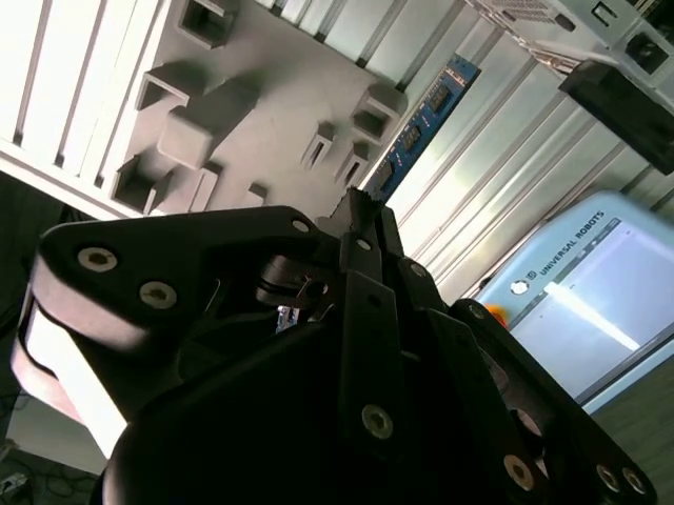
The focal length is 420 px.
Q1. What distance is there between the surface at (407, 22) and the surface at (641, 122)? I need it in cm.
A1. About 18.9 cm.

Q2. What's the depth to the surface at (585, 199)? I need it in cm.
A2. The surface at (585, 199) sits about 37.7 cm away.

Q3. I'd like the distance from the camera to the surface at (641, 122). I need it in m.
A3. Around 0.224 m.

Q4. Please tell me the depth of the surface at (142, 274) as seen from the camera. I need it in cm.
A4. Around 7.6 cm.

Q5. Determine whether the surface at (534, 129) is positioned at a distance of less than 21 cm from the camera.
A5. no

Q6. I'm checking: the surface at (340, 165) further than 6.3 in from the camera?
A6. yes

